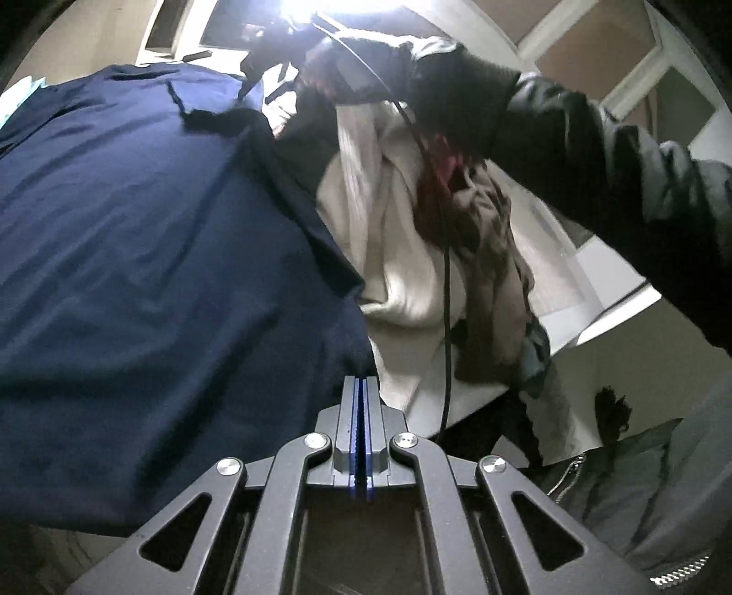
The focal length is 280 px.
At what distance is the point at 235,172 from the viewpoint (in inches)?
8.27

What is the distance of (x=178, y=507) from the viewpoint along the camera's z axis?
44 mm

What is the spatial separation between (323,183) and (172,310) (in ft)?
0.523

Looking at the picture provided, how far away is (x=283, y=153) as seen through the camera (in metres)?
0.235

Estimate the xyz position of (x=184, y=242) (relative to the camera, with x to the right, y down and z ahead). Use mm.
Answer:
(-123, -45, 161)

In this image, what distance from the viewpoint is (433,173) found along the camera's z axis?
0.733ft

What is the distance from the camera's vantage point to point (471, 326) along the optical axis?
0.241 meters

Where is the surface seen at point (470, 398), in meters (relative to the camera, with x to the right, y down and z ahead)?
(0.101, 0.085, 0.241)

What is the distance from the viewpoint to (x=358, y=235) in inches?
7.87

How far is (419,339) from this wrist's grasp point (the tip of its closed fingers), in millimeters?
95

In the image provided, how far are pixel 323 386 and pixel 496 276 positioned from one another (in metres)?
0.198

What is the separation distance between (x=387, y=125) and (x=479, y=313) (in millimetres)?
187

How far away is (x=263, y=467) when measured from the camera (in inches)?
2.69

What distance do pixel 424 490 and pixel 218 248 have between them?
0.186 meters

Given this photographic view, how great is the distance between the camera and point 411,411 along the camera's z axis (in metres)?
0.206

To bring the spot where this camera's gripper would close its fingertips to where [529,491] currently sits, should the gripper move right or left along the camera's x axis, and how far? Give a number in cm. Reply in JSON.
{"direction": "right", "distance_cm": 4.2}

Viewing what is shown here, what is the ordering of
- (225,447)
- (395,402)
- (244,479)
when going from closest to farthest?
1. (244,479)
2. (225,447)
3. (395,402)

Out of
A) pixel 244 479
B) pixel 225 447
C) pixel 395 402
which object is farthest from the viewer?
pixel 395 402

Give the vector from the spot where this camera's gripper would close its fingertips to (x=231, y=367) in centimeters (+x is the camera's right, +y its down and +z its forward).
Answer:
(-7.4, -0.1, 1.4)

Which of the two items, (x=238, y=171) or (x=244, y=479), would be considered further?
(x=238, y=171)

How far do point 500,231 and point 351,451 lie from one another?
0.887 ft

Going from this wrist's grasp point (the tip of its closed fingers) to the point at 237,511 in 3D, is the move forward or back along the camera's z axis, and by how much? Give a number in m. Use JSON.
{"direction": "back", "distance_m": 0.079}

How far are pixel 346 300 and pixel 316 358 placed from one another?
1.89 inches

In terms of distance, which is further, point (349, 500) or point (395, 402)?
point (395, 402)

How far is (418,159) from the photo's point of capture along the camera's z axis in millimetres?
217

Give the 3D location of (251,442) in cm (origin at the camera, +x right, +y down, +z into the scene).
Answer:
(-5.9, 7.1, 12.8)

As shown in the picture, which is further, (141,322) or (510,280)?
(510,280)
